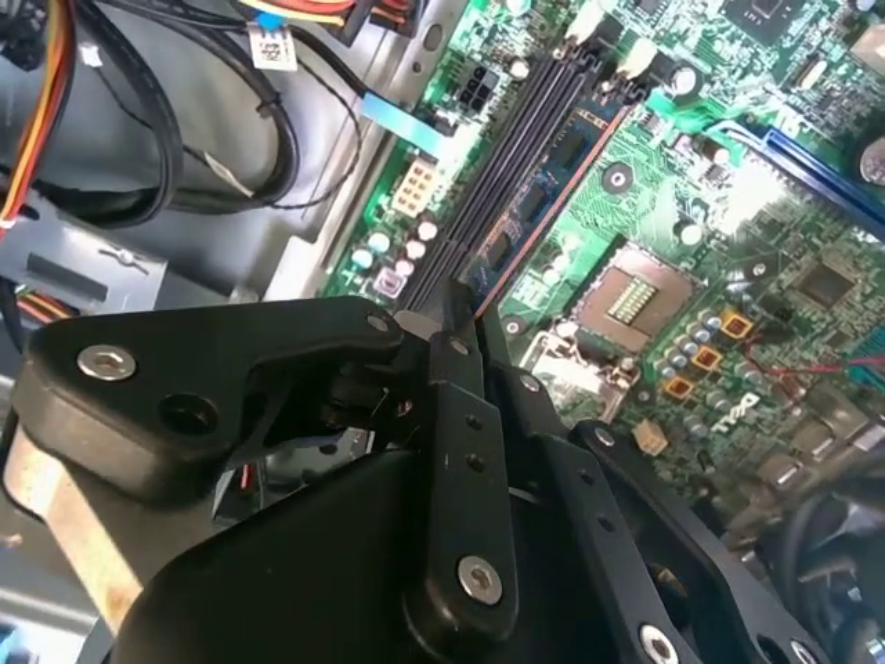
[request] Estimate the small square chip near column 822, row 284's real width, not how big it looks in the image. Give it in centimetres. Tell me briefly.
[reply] About 1.5 centimetres.
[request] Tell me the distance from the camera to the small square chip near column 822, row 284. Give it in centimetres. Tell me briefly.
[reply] Roughly 22.7 centimetres from the viewpoint.
